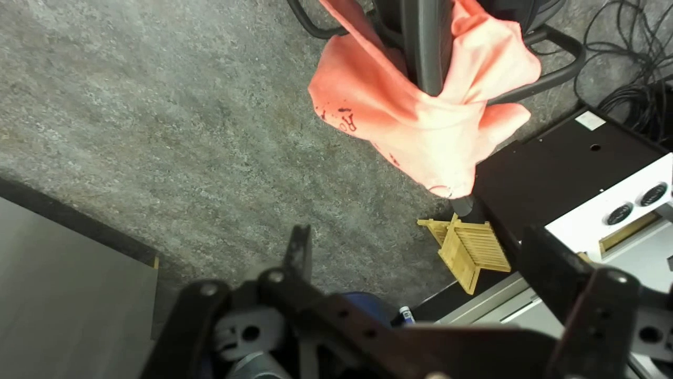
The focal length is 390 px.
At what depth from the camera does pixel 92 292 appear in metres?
1.28

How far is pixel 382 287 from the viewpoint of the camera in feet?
7.11

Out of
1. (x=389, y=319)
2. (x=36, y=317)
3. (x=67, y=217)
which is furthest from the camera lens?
(x=389, y=319)

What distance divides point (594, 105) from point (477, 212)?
0.75 m

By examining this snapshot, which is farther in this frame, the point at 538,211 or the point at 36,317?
the point at 538,211

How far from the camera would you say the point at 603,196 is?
1427 millimetres

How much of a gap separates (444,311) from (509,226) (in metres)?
0.92

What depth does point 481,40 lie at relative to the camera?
0.39 m

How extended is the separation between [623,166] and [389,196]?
894mm

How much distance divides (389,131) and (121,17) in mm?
1077

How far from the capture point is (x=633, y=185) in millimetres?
1425

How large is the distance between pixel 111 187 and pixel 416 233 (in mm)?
1357

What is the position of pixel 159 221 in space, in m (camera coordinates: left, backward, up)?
(0.720, -1.558, -0.126)

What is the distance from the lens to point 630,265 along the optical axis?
6.151ft

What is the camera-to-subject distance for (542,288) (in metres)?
0.14

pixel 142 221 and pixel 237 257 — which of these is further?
pixel 237 257

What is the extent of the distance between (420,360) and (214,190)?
1.54m

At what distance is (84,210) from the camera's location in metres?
1.45

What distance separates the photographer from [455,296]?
7.443 feet

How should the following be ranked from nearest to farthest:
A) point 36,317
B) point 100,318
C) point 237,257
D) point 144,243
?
point 36,317 → point 100,318 → point 144,243 → point 237,257

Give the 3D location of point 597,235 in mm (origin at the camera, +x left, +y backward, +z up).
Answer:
(-1057, -1571, -183)

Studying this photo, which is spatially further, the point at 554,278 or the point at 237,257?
the point at 237,257

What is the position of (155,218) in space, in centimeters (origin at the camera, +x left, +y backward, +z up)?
(72.9, -154.7, -11.3)
